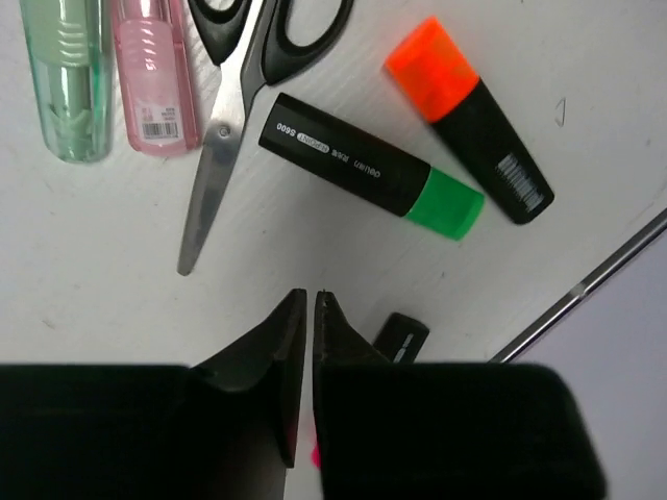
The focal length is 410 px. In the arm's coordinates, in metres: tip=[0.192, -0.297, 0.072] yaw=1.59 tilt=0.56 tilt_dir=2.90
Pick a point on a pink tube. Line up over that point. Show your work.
Pink tube: at (154, 73)
Spot straight below the gripper: (297, 249)
Gap right in the picture ≈ -0.053 m
Gap up in the picture ≈ 0.079 m
Picture right, in the arm's axes = (cos(yaw), sin(yaw)) = (cos(1.59), sin(1.59)) = (-0.019, 1.000)
Picture up, in the arm's axes = (-sin(yaw), cos(yaw)) = (-1.000, -0.019)
Move = gap right × picture right + gap up × picture up = -0.053 × (-0.019, 1.000) + 0.079 × (-1.000, -0.019) = (-0.078, -0.055) m
Target = tip + move = (0.192, -0.297) + (-0.078, -0.055) = (0.114, -0.352) m
Length of the move = √((-0.078)² + (-0.055)²) = 0.095 m
Lined up already (within 0.02 m)? 0.095 ≥ 0.02, so no
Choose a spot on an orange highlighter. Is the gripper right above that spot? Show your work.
Orange highlighter: at (474, 120)
Spot straight below the gripper: (297, 249)
Gap right in the picture ≈ 0.076 m
Gap up in the picture ≈ 0.061 m
Picture right, in the arm's axes = (cos(yaw), sin(yaw)) = (cos(1.59), sin(1.59)) = (-0.019, 1.000)
Picture up, in the arm's axes = (-sin(yaw), cos(yaw)) = (-1.000, -0.019)
Move = gap right × picture right + gap up × picture up = 0.076 × (-0.019, 1.000) + 0.061 × (-1.000, -0.019) = (-0.062, 0.075) m
Target = tip + move = (0.192, -0.297) + (-0.062, 0.075) = (0.130, -0.222) m
Length of the move = √((-0.062)² + 0.075²) = 0.097 m
Lined up (within 0.02 m)? 0.097 ≥ 0.02, so no
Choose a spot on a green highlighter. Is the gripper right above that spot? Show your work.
Green highlighter: at (370, 172)
Spot straight below the gripper: (297, 249)
Gap right in the picture ≈ 0.031 m
Gap up in the picture ≈ 0.039 m
Picture right, in the arm's axes = (cos(yaw), sin(yaw)) = (cos(1.59), sin(1.59)) = (-0.019, 1.000)
Picture up, in the arm's axes = (-sin(yaw), cos(yaw)) = (-1.000, -0.019)
Move = gap right × picture right + gap up × picture up = 0.031 × (-0.019, 1.000) + 0.039 × (-1.000, -0.019) = (-0.040, 0.030) m
Target = tip + move = (0.192, -0.297) + (-0.040, 0.030) = (0.152, -0.267) m
Length of the move = √((-0.040)² + 0.030²) = 0.050 m
Lined up (within 0.02 m)? 0.050 ≥ 0.02, so no
